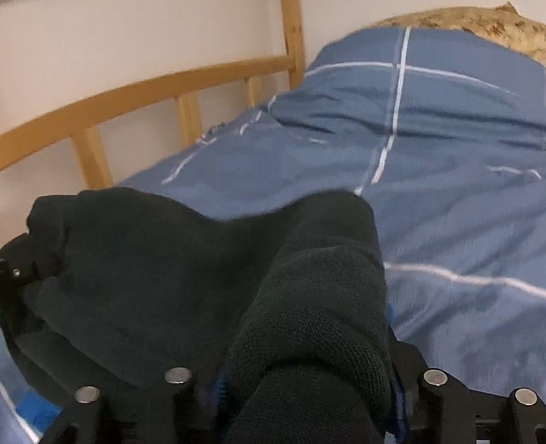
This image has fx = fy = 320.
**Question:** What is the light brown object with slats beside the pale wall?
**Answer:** A wooden railing

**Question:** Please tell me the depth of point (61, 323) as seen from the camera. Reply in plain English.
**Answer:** I'd say 143 millimeters.

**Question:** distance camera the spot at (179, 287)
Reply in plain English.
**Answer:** Maybe 146 millimeters.

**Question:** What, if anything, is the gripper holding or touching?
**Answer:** A dark piece of fabric

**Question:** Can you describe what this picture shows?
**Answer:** A dark piece of fabric is bunched up in front of blue bedding with white lines, with a wooden railing and a pale wall behind.

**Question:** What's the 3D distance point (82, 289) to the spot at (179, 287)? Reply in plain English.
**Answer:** Approximately 66 millimeters.

